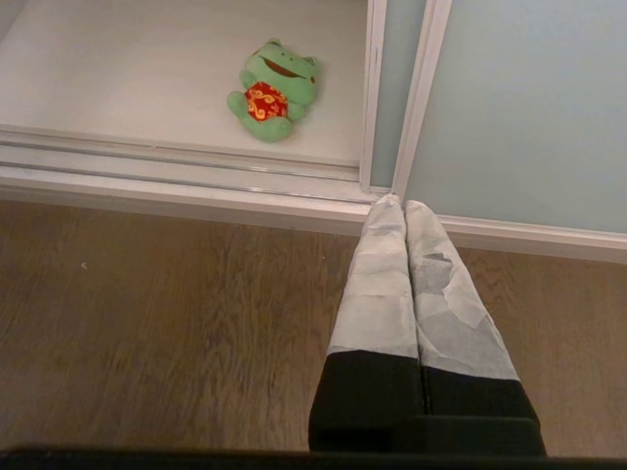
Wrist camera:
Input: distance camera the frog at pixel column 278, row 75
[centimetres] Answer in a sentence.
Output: In this image, the depth of the frog at pixel column 278, row 75 is roughly 70.7 centimetres.
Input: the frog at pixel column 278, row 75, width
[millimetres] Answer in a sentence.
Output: For the frog at pixel column 278, row 75, the width is 128 millimetres.
